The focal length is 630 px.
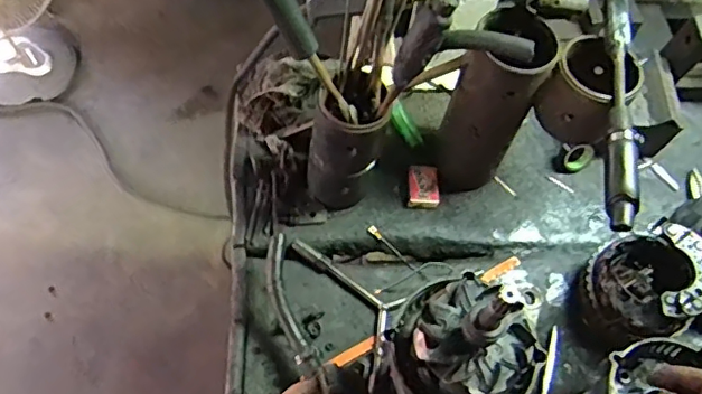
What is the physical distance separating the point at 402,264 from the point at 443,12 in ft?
1.089

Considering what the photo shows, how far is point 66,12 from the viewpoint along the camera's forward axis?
212.3cm

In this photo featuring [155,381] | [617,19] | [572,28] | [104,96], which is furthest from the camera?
[104,96]

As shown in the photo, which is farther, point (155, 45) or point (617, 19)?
point (155, 45)

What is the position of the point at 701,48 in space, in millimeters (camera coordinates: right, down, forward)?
(481, -203, 860)

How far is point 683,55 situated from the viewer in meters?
0.880

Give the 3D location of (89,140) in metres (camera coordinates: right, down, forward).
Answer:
(-0.786, -0.168, 1.904)

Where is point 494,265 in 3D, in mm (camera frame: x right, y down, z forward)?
(183, 88, 791)

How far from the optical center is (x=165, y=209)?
177.2cm

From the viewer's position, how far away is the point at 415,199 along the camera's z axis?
0.816m

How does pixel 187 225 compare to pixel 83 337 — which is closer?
pixel 83 337

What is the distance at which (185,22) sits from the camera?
215.7 cm

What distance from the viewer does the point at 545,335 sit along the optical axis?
29.94 inches

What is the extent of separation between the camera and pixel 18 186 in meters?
1.818

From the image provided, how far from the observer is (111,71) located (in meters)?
2.024

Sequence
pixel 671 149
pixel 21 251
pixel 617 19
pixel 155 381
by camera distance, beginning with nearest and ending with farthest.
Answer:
pixel 617 19, pixel 671 149, pixel 155 381, pixel 21 251

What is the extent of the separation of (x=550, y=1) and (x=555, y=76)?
82 millimetres

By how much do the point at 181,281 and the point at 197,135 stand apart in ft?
1.571

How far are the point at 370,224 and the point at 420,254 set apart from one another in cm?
7.5

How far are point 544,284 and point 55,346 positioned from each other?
1273 millimetres

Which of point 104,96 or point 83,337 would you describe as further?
point 104,96

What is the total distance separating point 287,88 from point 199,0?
1606 millimetres

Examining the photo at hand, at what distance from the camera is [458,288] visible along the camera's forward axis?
0.544 meters
